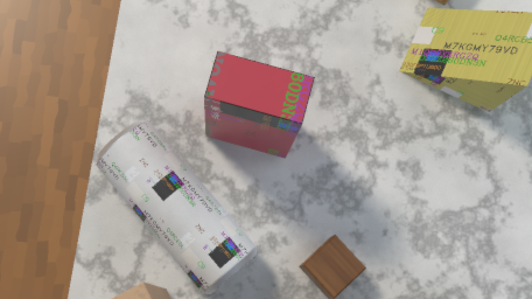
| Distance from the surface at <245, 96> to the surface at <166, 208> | 4.9 inches |
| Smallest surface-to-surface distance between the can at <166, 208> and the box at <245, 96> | 1.1 inches |
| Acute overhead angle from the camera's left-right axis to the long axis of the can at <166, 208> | 49° |
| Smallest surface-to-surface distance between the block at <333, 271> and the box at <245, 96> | 2.8 inches |
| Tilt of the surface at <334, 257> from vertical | 90° |
